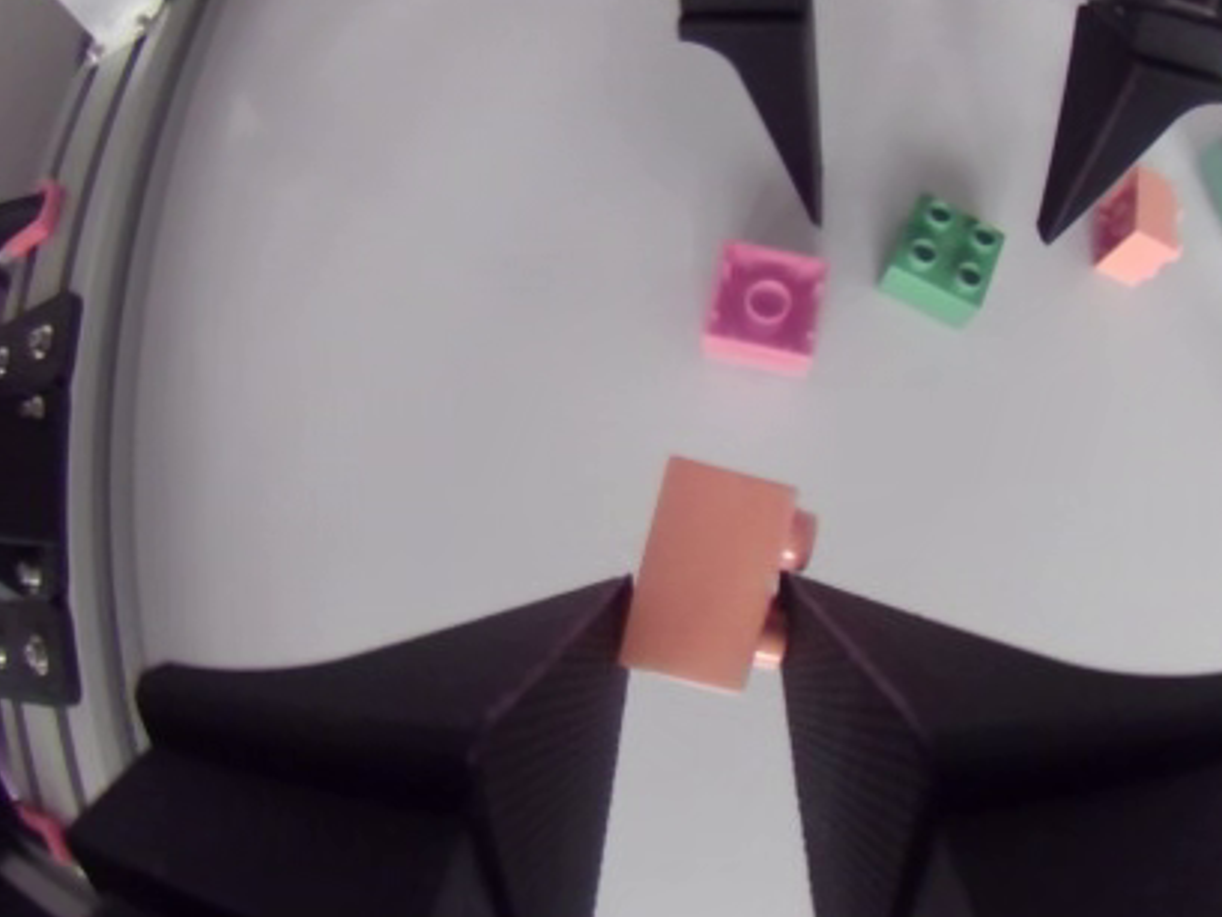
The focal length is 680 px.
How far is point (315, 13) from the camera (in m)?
0.26
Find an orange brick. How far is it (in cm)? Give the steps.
Position in the image: (715, 574)
Edge pixels: (694, 681), (746, 472)
Apparent size = √((746 - 694)² + (681 - 472)²) = 215 px
Actual size ≈ 3.1 cm
Distance from the camera = focal length · actual size / apparent size = 680 · 3.1 / 215 = 9.8 cm
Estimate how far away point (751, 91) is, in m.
0.16
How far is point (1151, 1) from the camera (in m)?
0.08
